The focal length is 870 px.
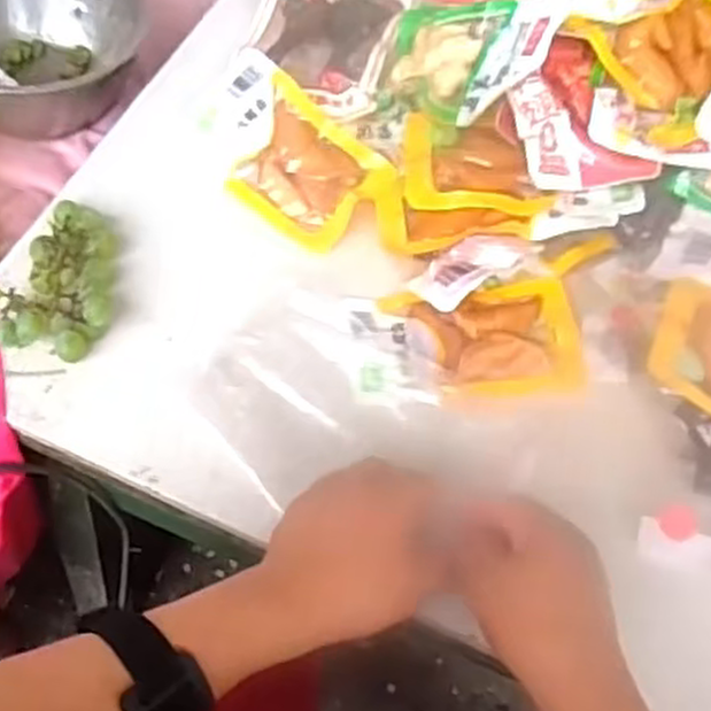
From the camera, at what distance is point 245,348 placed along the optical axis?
530 millimetres

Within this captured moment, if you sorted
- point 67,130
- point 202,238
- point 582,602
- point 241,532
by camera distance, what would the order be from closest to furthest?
1. point 582,602
2. point 241,532
3. point 202,238
4. point 67,130

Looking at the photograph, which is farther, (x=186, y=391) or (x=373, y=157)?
(x=373, y=157)

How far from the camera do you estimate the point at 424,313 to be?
0.561 m

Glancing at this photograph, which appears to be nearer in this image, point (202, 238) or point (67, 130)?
point (202, 238)

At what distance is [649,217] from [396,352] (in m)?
0.166

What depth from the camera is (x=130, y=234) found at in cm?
57.1

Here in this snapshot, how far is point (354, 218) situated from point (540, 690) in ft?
1.082

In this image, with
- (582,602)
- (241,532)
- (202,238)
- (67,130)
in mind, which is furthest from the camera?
(67,130)

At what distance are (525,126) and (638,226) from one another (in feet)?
0.292

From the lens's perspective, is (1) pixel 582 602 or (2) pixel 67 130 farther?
(2) pixel 67 130

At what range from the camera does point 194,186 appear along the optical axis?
602 mm

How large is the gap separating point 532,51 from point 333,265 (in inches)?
6.62

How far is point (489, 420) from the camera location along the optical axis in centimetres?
51.4

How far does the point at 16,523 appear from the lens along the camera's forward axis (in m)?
0.611

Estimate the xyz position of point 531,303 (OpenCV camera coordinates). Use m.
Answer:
(0.102, -0.028, 0.580)

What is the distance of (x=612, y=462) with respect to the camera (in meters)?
0.519

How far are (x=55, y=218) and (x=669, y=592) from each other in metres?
0.423

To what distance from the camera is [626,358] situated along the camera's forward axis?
0.549m

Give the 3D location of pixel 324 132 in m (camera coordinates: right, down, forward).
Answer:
(-0.026, -0.145, 0.616)

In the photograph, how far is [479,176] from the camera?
57.7cm

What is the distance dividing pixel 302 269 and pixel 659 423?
22.6 cm

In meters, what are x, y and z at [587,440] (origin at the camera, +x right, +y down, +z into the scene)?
(0.124, 0.051, 0.520)
